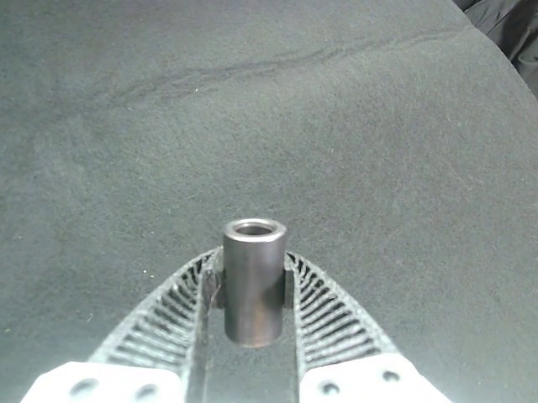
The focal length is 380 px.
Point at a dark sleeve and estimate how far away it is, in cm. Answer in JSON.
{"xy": [253, 281], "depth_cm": 11.6}
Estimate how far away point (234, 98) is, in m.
0.24
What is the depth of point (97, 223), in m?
0.18
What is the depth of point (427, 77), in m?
0.32
